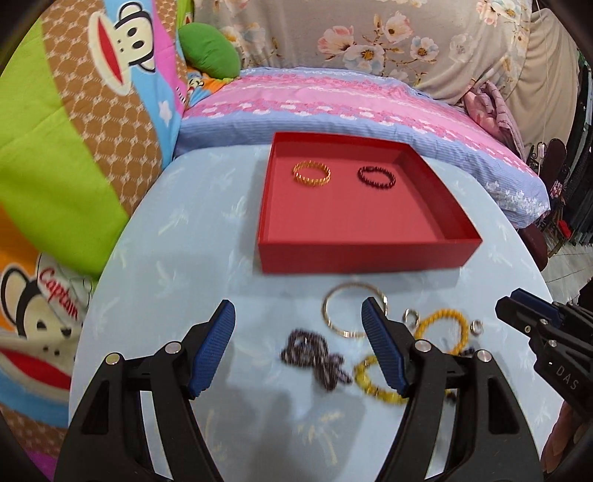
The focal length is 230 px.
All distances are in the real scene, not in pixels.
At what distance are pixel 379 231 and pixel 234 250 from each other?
17.0cm

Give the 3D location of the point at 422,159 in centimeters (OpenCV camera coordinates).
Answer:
(20.1, -13.0, 31.0)

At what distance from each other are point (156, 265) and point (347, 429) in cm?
24.6

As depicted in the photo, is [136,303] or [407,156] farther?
[407,156]

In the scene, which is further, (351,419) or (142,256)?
(142,256)

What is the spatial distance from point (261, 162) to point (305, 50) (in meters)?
0.955

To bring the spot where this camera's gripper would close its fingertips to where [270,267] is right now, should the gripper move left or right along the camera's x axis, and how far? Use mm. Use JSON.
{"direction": "left", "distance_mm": 24}

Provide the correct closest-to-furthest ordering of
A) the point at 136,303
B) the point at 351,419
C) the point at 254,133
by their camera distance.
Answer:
the point at 351,419 → the point at 136,303 → the point at 254,133

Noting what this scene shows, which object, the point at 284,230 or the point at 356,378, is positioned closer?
the point at 356,378

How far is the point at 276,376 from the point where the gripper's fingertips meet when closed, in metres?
0.079

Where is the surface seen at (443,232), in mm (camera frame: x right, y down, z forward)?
(199, -12, 263)

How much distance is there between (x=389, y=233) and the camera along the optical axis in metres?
0.262

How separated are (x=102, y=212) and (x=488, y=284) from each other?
1.689ft

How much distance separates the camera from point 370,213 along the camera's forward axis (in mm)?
286

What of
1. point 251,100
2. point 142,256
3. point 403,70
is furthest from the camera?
point 403,70

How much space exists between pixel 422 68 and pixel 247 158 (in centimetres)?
119.4

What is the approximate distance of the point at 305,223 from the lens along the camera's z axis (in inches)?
10.55

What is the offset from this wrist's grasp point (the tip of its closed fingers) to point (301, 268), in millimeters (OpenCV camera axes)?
(5, -9, 80)

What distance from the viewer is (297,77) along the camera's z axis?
30.87 inches

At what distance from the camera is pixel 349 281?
21.7cm

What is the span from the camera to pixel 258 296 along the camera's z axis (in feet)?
0.670

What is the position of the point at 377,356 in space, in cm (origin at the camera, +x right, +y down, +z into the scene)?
(3.6, 5.1, 8.8)

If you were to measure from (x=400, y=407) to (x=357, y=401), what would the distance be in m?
0.040

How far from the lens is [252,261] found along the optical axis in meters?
0.230

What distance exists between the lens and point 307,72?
34.48 inches

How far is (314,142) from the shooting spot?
1.160 feet

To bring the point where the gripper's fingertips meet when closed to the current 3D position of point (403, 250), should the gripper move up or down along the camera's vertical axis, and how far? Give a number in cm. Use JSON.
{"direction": "up", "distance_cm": 2.6}
